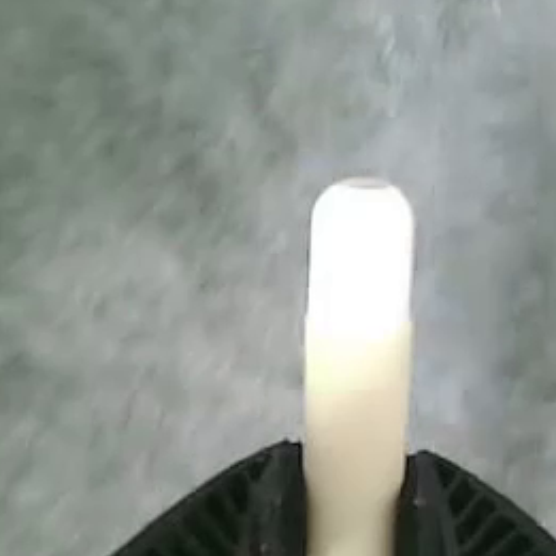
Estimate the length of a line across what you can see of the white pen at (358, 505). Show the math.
Real size ≈ 1.1 cm
Opposite edges: (307, 505), (394, 506)
Size in the image = √((394 − 307)² + (506 − 505)²) = 87 px
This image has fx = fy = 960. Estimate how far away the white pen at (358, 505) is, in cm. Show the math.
Depth = focal length × real size / size in the image = 960 × 1.1 / 87 = 12.1 cm
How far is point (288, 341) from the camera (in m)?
0.17
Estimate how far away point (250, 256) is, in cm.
16.2
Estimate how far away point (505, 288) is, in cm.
16.4
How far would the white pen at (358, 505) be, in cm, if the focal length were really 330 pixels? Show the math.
Depth = focal length × real size / size in the image = 330 × 1.1 / 87 = 4.2 cm
